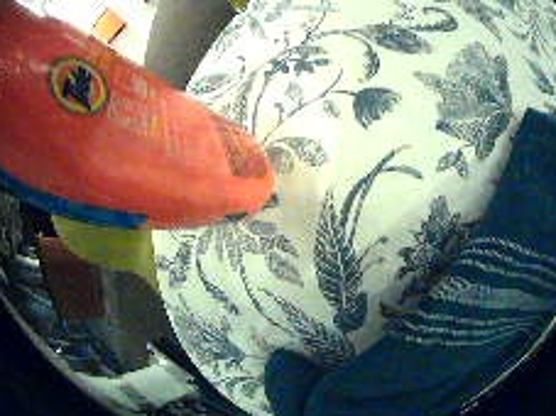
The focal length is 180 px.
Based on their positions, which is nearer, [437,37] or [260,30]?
[437,37]

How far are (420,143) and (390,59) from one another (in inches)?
2.92

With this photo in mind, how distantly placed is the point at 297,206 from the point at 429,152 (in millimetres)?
102

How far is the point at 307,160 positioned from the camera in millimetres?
131

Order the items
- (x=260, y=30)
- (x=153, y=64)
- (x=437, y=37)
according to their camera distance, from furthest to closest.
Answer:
(x=153, y=64) > (x=260, y=30) > (x=437, y=37)

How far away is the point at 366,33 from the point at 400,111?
0.08 m

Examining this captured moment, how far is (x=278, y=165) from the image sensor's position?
13.9cm

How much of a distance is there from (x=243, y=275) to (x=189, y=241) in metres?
0.06

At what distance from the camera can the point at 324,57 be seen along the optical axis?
115mm

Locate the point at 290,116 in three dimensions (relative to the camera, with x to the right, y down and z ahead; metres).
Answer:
(0.009, -0.071, 0.132)

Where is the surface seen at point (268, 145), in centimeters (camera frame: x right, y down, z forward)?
(-0.8, -4.9, 14.1)

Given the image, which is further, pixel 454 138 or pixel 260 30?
pixel 260 30

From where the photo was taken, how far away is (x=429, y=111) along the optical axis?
95mm

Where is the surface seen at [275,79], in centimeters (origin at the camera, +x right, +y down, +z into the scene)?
(-0.4, -11.0, 13.4)

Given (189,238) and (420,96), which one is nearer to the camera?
(420,96)

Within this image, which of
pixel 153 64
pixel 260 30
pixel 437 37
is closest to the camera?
pixel 437 37

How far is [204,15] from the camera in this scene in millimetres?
1060

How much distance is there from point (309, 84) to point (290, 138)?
0.05m

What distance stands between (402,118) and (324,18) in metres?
0.13

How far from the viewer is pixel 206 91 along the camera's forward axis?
6.54 inches

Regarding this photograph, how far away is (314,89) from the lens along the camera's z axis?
0.401 feet

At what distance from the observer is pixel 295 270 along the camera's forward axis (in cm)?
14.2

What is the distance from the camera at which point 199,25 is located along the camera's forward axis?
107.9 centimetres
